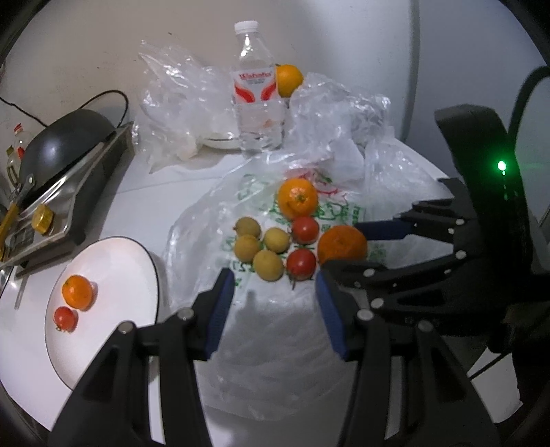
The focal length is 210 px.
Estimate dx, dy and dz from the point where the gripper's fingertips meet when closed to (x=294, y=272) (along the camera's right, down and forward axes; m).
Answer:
(0.018, 0.006, 0.040)

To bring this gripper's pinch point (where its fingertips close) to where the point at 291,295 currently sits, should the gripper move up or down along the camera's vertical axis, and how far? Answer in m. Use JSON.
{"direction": "down", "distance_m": 0.028}

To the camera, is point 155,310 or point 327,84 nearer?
point 155,310

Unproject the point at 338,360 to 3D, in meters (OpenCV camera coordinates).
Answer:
(0.048, 0.103, 0.127)

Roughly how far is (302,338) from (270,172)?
173 mm

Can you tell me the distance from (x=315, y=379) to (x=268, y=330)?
2.15 inches

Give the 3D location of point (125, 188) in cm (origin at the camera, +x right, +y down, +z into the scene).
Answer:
(-27.9, -6.4, 32.3)

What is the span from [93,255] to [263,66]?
1.013 feet

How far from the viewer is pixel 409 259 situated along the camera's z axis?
0.582 feet

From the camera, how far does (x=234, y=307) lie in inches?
6.53

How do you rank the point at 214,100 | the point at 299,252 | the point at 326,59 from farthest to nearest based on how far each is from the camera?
1. the point at 326,59
2. the point at 214,100
3. the point at 299,252

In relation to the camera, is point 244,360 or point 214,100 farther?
point 214,100

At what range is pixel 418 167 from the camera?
0.749 ft

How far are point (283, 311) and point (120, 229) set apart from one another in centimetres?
25.1

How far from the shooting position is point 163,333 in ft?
0.205

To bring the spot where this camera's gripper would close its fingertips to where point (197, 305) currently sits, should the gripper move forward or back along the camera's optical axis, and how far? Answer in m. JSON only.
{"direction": "back", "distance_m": 0.047}

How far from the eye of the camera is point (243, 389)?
0.116 metres

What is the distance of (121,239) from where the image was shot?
186 mm

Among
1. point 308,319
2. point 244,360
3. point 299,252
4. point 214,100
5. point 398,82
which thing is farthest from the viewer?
point 398,82

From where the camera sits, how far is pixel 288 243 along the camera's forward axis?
20.0 cm

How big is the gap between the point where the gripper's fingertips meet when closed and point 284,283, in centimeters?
5.5

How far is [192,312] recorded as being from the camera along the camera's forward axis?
0.076 metres

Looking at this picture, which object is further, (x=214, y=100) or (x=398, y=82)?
(x=398, y=82)

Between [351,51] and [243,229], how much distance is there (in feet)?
2.221

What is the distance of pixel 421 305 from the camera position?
0.083 meters

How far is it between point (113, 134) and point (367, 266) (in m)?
0.543

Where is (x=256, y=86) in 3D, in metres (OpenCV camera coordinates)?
(-0.021, -0.169, 0.222)
